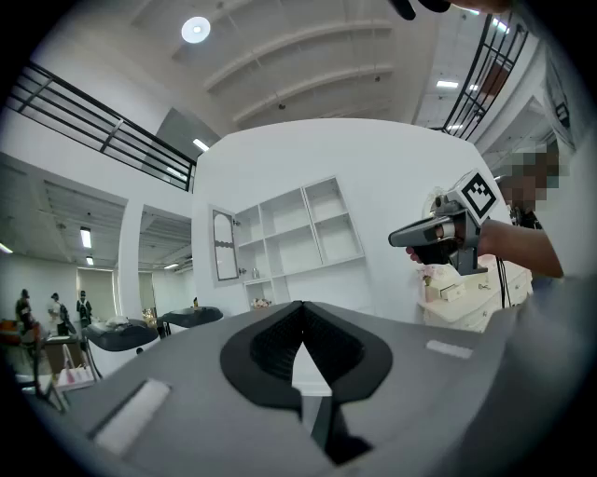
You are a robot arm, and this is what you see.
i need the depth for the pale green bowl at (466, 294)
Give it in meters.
not in frame
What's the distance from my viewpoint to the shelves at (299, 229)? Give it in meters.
1.08 m
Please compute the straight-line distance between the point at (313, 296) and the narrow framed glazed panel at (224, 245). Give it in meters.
0.85 m
